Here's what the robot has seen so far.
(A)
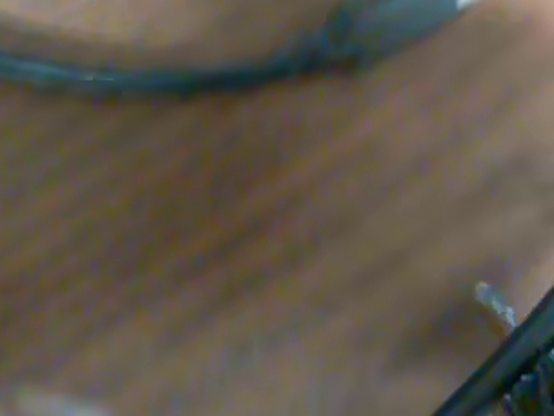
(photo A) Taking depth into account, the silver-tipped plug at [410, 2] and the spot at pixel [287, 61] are 0.9 inches apart.
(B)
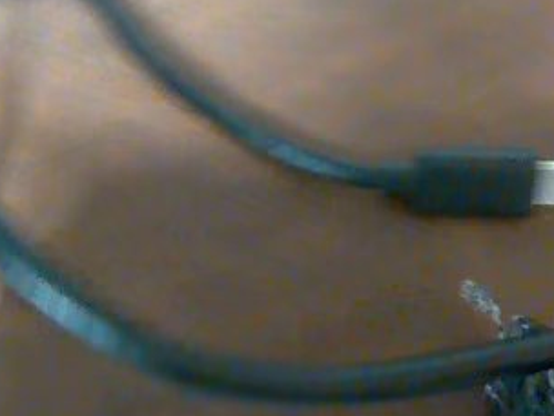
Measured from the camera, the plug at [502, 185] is 4.1 inches away.
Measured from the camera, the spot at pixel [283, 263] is 4.2 inches away.
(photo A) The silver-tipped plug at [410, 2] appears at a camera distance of 4.0 inches.
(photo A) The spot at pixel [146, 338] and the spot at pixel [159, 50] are 1.9 inches apart.
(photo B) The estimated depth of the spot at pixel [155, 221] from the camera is 4.3 inches.
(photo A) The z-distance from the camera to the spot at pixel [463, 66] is 4.1 inches.
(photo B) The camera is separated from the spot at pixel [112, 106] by 4.6 inches.
